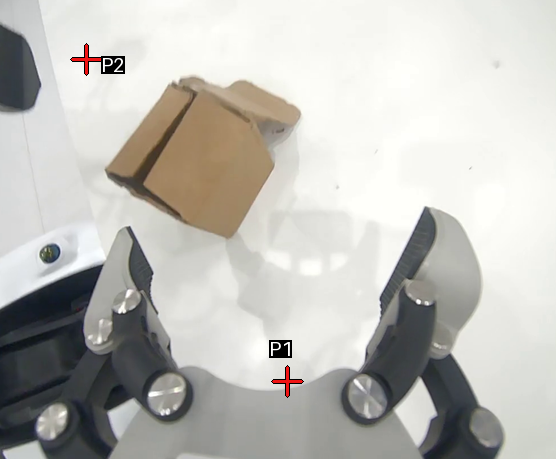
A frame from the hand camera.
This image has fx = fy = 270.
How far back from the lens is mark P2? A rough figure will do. 30 centimeters or so.
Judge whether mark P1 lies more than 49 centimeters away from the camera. nope
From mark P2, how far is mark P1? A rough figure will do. ~42 centimeters
